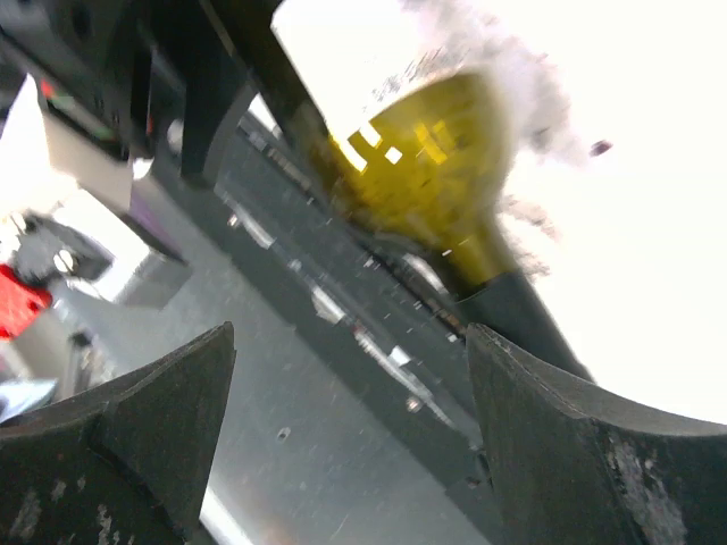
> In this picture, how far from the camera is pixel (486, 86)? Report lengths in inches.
5.3 inches.
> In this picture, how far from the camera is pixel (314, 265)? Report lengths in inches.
15.5 inches.
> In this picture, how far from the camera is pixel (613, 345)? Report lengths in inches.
10.7 inches.
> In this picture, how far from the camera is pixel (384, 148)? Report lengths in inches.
5.1 inches.
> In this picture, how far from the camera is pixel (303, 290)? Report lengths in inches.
16.1 inches.
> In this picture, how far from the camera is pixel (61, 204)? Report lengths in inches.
5.7 inches.
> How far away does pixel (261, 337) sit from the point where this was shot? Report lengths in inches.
18.4 inches.
